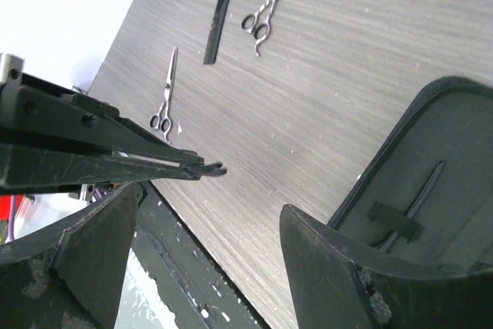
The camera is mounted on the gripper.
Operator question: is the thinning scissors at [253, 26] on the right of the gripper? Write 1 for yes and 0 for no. 1
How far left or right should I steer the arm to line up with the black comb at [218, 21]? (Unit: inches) 0.5in right
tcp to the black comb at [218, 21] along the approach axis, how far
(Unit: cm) 39.6cm
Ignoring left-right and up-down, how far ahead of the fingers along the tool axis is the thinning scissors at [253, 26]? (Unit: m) 0.345m
